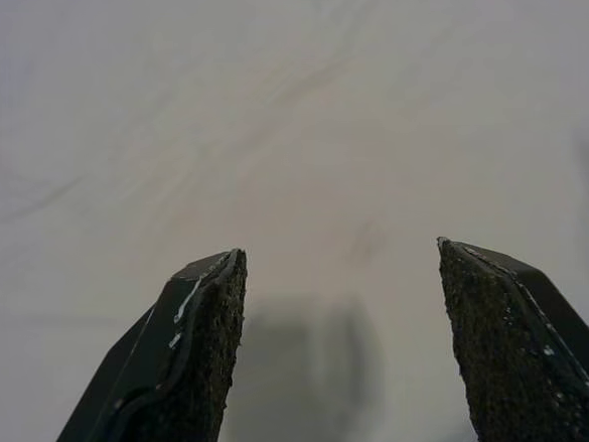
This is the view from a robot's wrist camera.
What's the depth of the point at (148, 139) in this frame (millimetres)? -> 360 millimetres.
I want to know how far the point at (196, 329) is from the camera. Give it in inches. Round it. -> 3 inches.
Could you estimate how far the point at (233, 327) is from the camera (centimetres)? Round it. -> 10 centimetres.
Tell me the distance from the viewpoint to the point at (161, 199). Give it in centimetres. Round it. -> 33 centimetres.
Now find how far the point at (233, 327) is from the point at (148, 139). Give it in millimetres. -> 301 millimetres.
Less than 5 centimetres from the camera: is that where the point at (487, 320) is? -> Nope.
